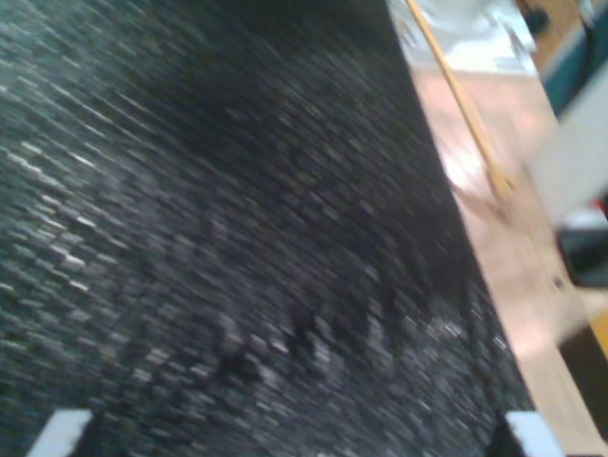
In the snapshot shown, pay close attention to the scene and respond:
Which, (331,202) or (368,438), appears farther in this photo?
(331,202)

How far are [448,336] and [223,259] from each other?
0.111 metres

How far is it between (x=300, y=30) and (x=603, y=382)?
0.275 metres

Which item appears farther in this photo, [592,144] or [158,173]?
[592,144]

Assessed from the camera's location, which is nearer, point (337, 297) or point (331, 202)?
point (337, 297)

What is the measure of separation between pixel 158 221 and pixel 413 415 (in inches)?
5.52

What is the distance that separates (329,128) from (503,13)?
28.8cm

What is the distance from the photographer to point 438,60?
486mm

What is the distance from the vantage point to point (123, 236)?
0.292 metres

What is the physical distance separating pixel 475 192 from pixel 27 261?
30.9 cm

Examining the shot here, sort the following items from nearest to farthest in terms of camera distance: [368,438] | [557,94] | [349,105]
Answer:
[368,438], [349,105], [557,94]

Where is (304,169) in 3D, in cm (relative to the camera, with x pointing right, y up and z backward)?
(0.0, 3.1, -34.9)

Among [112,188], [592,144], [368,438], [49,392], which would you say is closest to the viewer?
[49,392]

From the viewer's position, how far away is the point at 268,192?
13.10 inches

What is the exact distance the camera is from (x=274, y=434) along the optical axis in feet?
0.862

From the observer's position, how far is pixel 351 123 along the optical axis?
0.379m

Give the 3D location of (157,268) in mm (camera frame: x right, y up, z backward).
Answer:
(-63, -17, -289)

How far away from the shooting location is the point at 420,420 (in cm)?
28.4

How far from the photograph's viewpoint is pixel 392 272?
1.071 ft

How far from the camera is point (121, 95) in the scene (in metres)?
0.338

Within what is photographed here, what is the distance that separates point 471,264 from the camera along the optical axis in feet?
1.139

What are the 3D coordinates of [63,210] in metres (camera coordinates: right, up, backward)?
(-0.102, 0.008, -0.290)

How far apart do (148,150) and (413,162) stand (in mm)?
144
